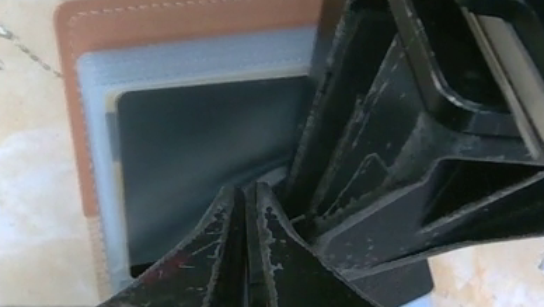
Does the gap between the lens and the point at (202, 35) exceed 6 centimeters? Yes
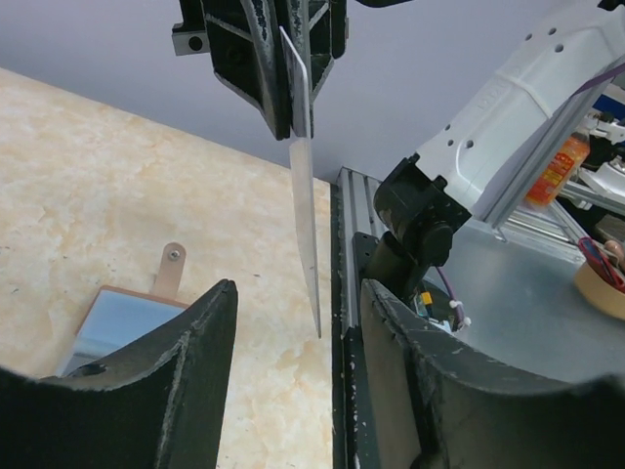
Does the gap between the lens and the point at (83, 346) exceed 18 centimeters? Yes
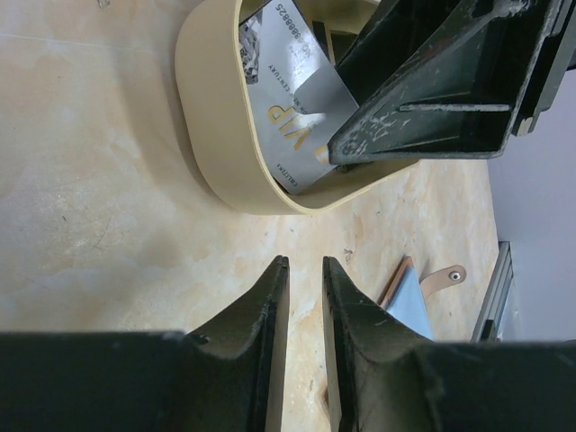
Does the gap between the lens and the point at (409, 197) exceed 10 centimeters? Yes
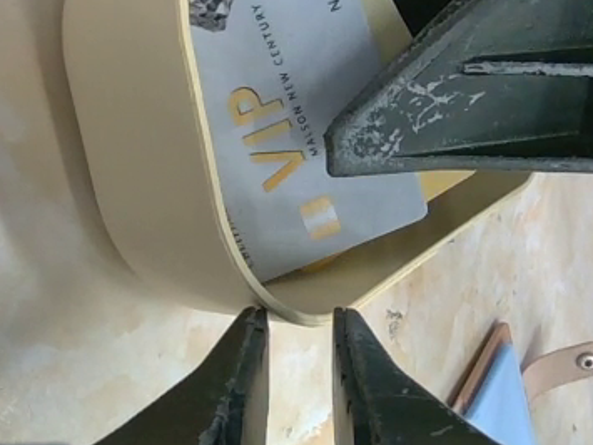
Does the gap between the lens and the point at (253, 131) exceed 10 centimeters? Yes
